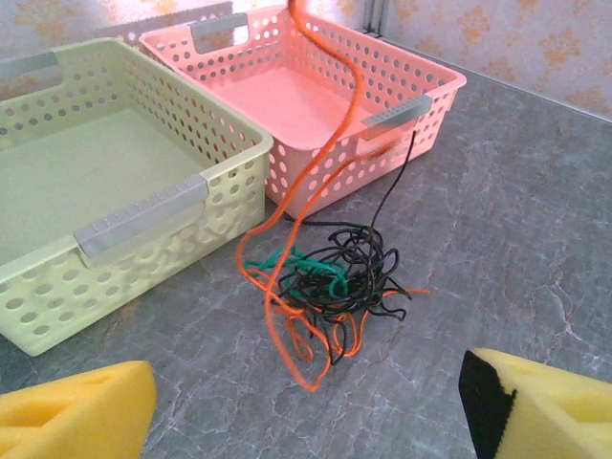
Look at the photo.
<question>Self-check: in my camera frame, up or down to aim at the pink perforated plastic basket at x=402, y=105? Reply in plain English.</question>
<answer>The gripper should go up.</answer>
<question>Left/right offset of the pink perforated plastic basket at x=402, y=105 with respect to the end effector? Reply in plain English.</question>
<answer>Should be 0.078m to the right.</answer>
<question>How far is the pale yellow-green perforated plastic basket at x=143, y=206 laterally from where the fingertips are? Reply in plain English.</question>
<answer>It's 0.095m to the left.</answer>
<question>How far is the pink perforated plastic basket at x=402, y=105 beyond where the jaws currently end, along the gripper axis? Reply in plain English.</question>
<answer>Roughly 0.256m ahead of the tips.</answer>
